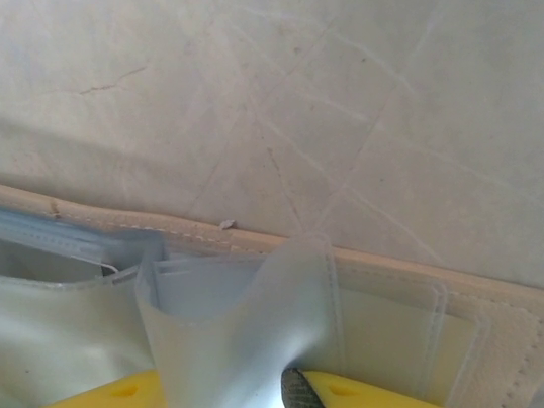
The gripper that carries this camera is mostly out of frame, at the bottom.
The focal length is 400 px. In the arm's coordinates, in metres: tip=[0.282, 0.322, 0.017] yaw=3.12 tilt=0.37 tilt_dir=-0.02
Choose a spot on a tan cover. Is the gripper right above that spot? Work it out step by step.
Tan cover: at (396, 271)
Where the gripper would land: (234, 389)
Offset right in the picture ≈ 0.030 m
Offset up in the picture ≈ 0.035 m
Picture right, in the arm's axes = (cos(yaw), sin(yaw)) = (cos(3.12), sin(3.12)) = (-1.000, 0.022)
Picture up, in the arm's axes = (-sin(yaw), cos(yaw)) = (-0.022, -1.000)
Move = offset right × picture right + offset up × picture up = 0.030 × (-1.000, 0.022) + 0.035 × (-0.022, -1.000) = (-0.031, -0.034) m
Target = tip + move = (0.282, 0.322) + (-0.031, -0.034) = (0.251, 0.288) m
Distance to move = √((-0.031)² + (-0.034)²) = 0.046 m
Lined up (within 0.02 m)? 0.046 ≥ 0.02, so no
